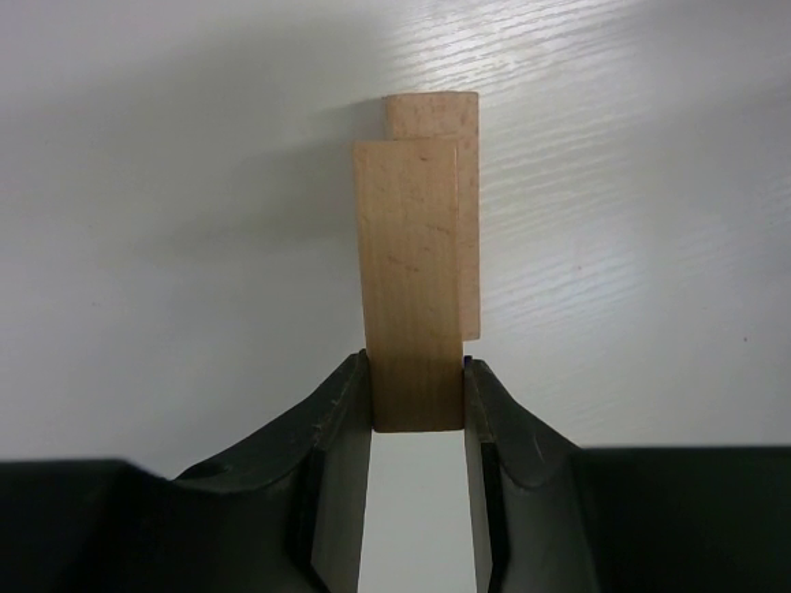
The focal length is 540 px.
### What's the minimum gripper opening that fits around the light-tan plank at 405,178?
2 cm.

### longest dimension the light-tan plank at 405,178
7 cm.

